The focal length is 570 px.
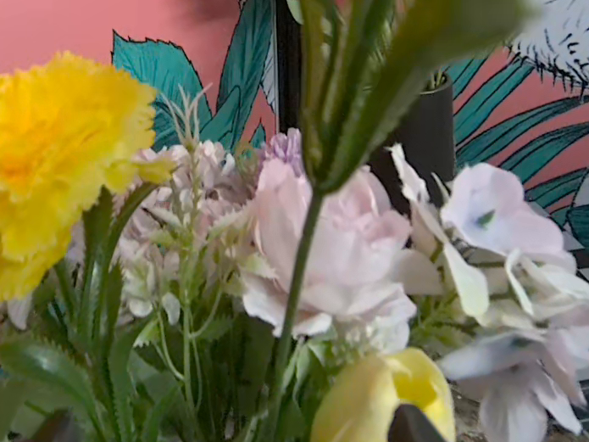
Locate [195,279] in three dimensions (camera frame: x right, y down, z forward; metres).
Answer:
(-0.032, 0.016, 0.183)

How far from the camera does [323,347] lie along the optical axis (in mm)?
167

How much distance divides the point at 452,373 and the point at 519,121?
1.884ft

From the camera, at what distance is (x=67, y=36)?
478mm

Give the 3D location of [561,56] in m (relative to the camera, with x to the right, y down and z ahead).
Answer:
(0.289, -0.174, 0.643)

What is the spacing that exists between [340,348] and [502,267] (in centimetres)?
5.4

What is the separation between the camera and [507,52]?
2.187 feet

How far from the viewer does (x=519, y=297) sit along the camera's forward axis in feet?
0.588

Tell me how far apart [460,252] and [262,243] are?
0.060 meters

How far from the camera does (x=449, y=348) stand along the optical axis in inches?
7.35

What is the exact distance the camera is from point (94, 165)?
12.2 centimetres

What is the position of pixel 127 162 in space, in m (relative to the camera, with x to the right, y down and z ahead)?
(-0.039, -0.013, 0.129)

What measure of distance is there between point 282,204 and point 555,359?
0.087 m

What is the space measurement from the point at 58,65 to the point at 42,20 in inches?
14.54

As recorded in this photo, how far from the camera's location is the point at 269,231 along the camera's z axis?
169 millimetres

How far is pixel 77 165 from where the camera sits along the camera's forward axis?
0.120m

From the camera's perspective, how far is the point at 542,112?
684 millimetres

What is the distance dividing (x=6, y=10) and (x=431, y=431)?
1.486 ft
